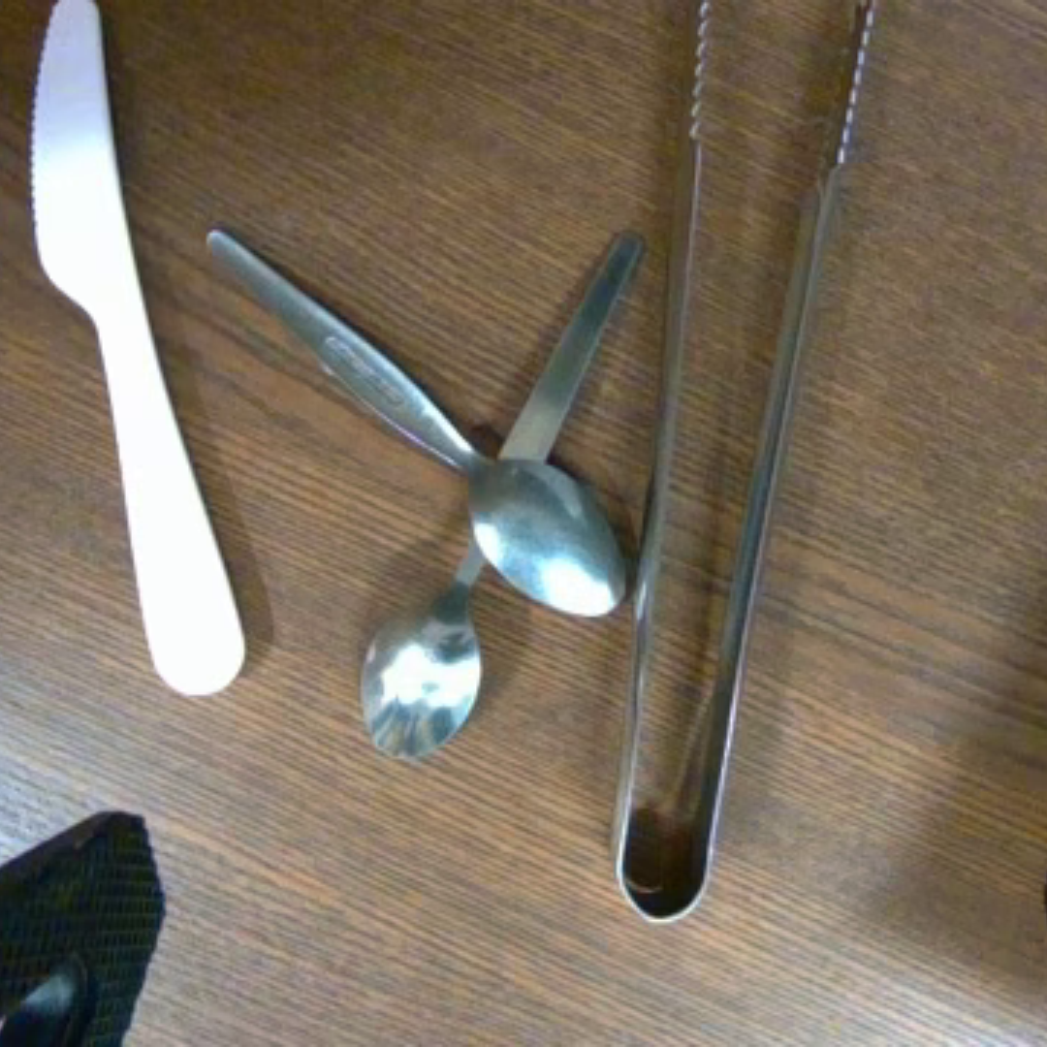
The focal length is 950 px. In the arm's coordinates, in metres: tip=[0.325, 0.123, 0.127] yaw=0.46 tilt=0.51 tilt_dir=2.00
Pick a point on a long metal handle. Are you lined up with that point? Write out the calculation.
Long metal handle: pixel (379, 382)
Where the gripper would land: (596, 695)
Error right in the picture ≈ -0.053 m
Error up in the picture ≈ 0.075 m
Picture right, in the arm's axes = (cos(yaw), sin(yaw)) = (cos(0.46), sin(0.46)) = (0.896, 0.444)
Picture up, in the arm's axes = (-sin(yaw), cos(yaw)) = (-0.444, 0.896)
Move = error right × picture right + error up × picture up = -0.053 × (0.896, 0.444) + 0.075 × (-0.444, 0.896) = (-0.081, 0.044) m
Target = tip + move = (0.325, 0.123) + (-0.081, 0.044) = (0.244, 0.167) m
Length of the move = √((-0.081)² + 0.044²) = 0.092 m
Lined up (within 0.02 m)? 0.092 ≥ 0.02, so no
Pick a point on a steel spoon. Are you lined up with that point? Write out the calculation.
Steel spoon: pixel (539, 524)
Where the gripper would land: (596, 695)
Error right in the picture ≈ -0.013 m
Error up in the picture ≈ 0.041 m
Picture right, in the arm's axes = (cos(yaw), sin(yaw)) = (cos(0.46), sin(0.46)) = (0.896, 0.444)
Picture up, in the arm's axes = (-sin(yaw), cos(yaw)) = (-0.444, 0.896)
Move = error right × picture right + error up × picture up = -0.013 × (0.896, 0.444) + 0.041 × (-0.444, 0.896) = (-0.030, 0.031) m
Target = tip + move = (0.325, 0.123) + (-0.030, 0.031) = (0.295, 0.154) m
Length of the move = √((-0.030)² + 0.031²) = 0.043 m
Lined up (within 0.02 m)? 0.043 ≥ 0.02, so no
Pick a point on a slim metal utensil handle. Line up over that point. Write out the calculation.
Slim metal utensil handle: pixel (661, 900)
Where the gripper would land: (596, 695)
Error right in the picture ≈ 0.017 m
Error up in the picture ≈ -0.050 m
Picture right, in the arm's axes = (cos(yaw), sin(yaw)) = (cos(0.46), sin(0.46)) = (0.896, 0.444)
Picture up, in the arm's axes = (-sin(yaw), cos(yaw)) = (-0.444, 0.896)
Move = error right × picture right + error up × picture up = 0.017 × (0.896, 0.444) + (-0.050) × (-0.444, 0.896) = (0.037, -0.037) m
Target = tip + move = (0.325, 0.123) + (0.037, -0.037) = (0.362, 0.086) m
Length of the move = √(0.037² + (-0.037)²) = 0.052 m
Lined up before moving (within 0.02 m)? 0.052 ≥ 0.02, so no
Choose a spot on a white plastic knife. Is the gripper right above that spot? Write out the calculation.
White plastic knife: pixel (190, 615)
Where the gripper would land: (596, 695)
Error right in the picture ≈ -0.097 m
Error up in the picture ≈ 0.019 m
Picture right, in the arm's axes = (cos(yaw), sin(yaw)) = (cos(0.46), sin(0.46)) = (0.896, 0.444)
Picture up, in the arm's axes = (-sin(yaw), cos(yaw)) = (-0.444, 0.896)
Move = error right × picture right + error up × picture up = -0.097 × (0.896, 0.444) + 0.019 × (-0.444, 0.896) = (-0.095, -0.026) m
Target = tip + move = (0.325, 0.123) + (-0.095, -0.026) = (0.230, 0.097) m
Length of the move = √((-0.095)² + (-0.026)²) = 0.098 m
Lined up (within 0.02 m)? 0.098 ≥ 0.02, so no
